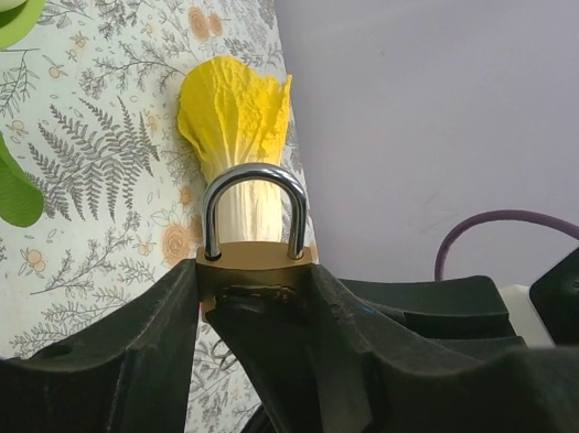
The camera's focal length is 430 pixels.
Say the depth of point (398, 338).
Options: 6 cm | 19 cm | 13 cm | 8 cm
8 cm
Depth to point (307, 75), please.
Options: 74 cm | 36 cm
74 cm
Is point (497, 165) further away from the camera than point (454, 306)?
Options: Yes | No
Yes
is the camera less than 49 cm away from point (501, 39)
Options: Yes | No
No
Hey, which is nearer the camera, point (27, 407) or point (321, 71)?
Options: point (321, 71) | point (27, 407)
point (27, 407)
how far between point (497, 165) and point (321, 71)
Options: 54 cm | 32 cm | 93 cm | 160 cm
32 cm
